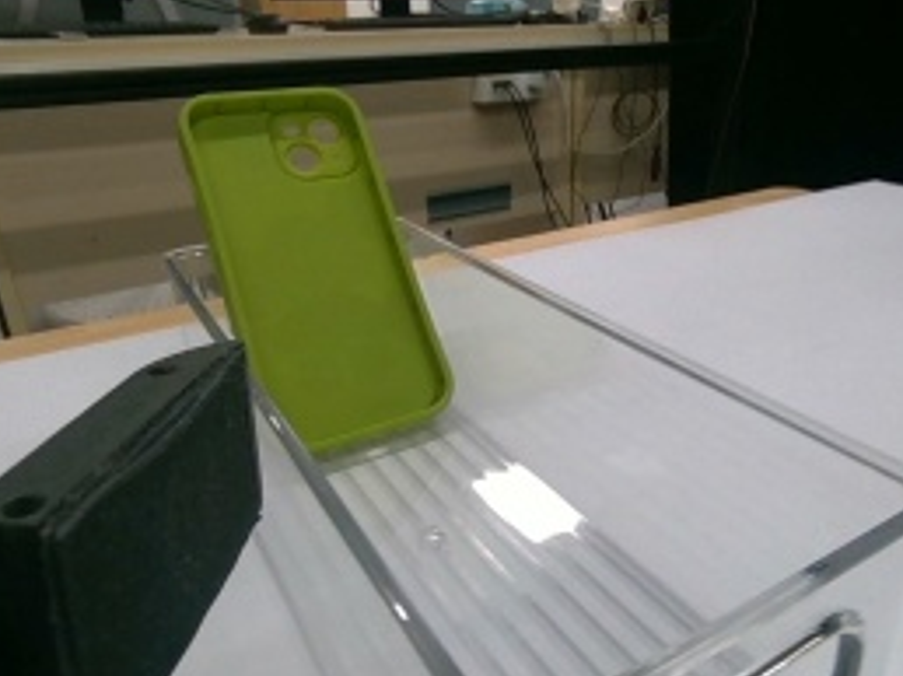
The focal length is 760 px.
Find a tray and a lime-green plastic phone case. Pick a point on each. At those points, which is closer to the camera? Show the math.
Tray: at (593, 562), depth ≈ 23.5 cm
Lime-green plastic phone case: at (330, 316), depth ≈ 30.6 cm
Compare the depths: 23.5 < 30.6
Closer to the camera: tray
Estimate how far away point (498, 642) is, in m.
0.208
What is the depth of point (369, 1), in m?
1.838
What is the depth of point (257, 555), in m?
0.245
